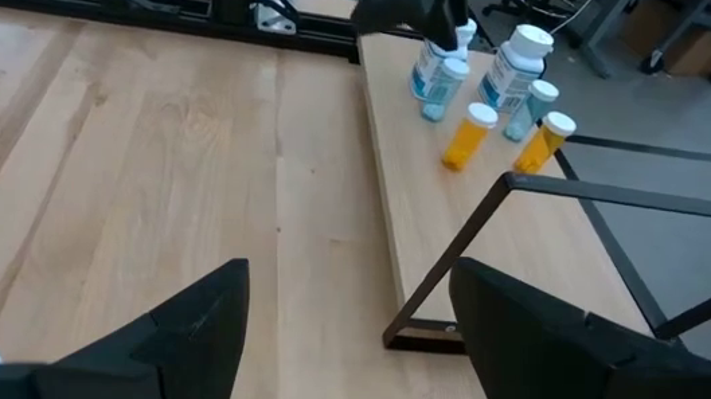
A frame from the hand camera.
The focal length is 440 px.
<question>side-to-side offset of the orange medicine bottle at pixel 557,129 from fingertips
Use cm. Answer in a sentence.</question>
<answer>It comes to 20.7 cm to the right.</answer>
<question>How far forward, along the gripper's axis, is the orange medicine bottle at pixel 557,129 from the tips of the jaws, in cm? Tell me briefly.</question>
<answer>27.9 cm along the approach axis.</answer>
